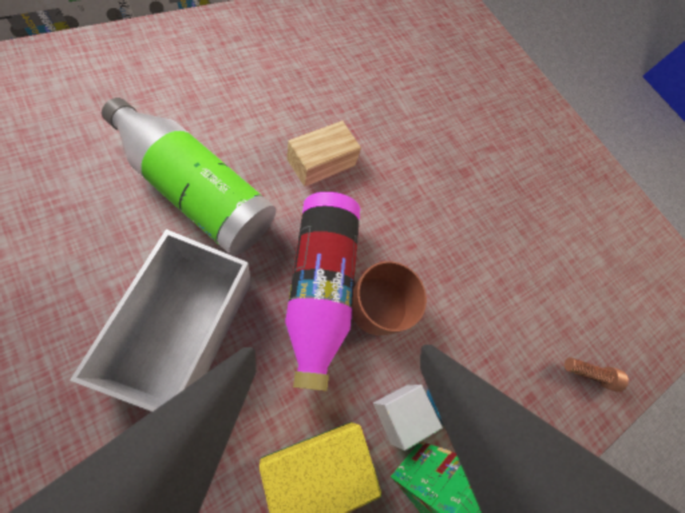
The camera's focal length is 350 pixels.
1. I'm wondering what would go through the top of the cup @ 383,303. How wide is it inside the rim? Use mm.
65 millimeters
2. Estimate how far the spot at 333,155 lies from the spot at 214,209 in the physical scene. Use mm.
147 millimeters
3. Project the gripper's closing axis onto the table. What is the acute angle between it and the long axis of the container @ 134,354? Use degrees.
69 deg
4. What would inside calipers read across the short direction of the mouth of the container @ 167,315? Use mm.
69 millimeters
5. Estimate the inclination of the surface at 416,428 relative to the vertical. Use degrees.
90 deg
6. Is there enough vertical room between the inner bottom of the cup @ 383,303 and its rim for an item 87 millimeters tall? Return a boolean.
false
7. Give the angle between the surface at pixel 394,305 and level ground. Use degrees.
0 deg
